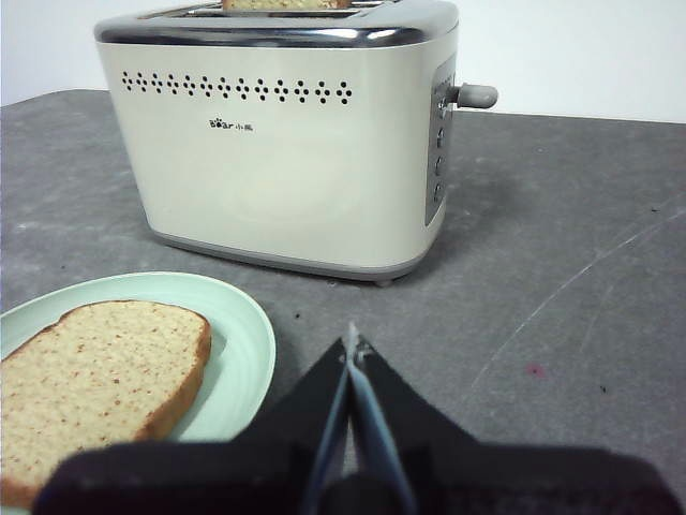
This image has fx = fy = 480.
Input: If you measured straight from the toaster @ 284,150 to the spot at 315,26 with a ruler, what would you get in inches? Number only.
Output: 3.0
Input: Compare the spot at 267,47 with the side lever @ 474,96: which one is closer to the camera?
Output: spot at 267,47
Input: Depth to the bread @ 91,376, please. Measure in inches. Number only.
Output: 10.5
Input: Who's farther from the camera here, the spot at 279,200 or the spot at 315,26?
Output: spot at 279,200
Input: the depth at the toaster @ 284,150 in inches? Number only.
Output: 12.4
